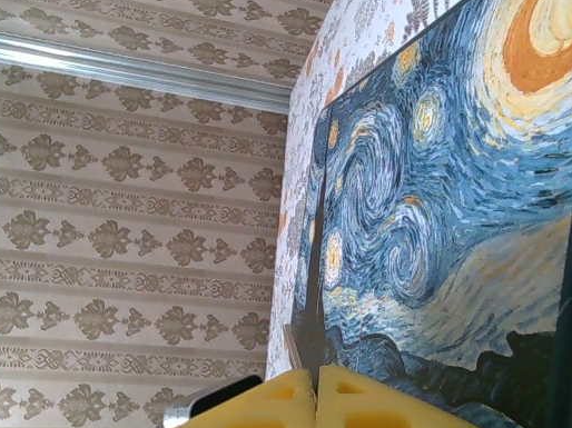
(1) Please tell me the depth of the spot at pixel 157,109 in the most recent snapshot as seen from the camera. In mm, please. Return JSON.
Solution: {"result_mm": 858}
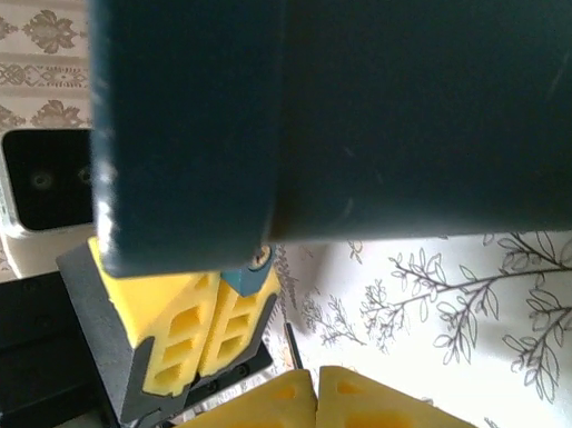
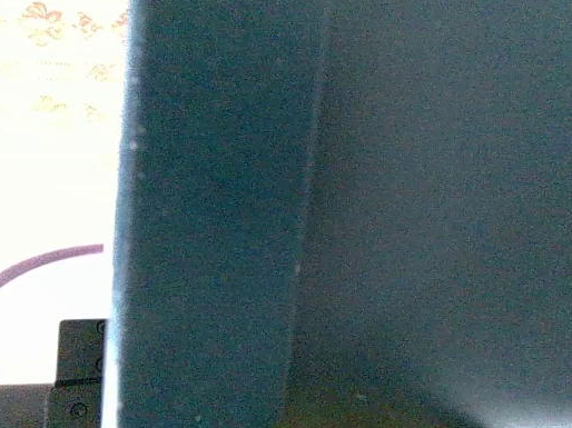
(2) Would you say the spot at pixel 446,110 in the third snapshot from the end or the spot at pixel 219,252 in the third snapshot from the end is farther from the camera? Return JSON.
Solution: {"result": "spot at pixel 219,252 in the third snapshot from the end"}
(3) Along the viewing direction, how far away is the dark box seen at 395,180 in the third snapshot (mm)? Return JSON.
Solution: {"result_mm": 46}
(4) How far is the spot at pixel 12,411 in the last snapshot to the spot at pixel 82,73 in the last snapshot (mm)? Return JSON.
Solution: {"result_mm": 632}
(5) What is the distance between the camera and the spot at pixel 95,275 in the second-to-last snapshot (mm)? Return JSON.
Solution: {"result_mm": 129}
